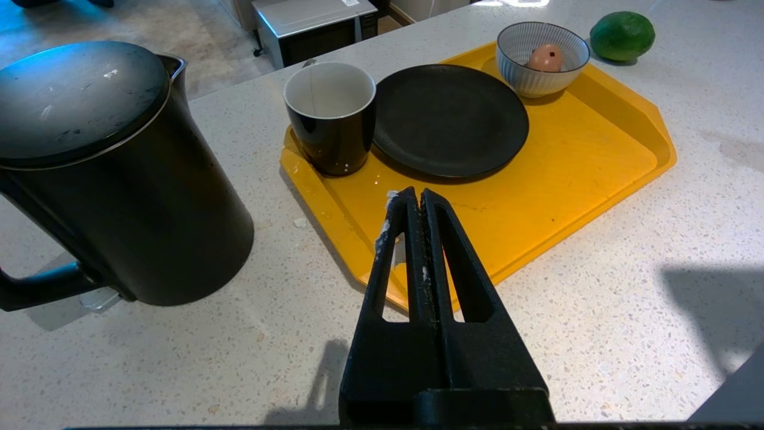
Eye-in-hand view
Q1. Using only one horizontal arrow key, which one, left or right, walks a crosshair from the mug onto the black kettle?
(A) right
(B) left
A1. B

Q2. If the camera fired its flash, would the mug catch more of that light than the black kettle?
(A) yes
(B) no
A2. B

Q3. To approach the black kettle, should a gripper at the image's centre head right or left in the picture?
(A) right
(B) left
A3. B

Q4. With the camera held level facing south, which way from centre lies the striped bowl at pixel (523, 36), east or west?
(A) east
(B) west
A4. B

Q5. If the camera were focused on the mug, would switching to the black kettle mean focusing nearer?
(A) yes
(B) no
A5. A

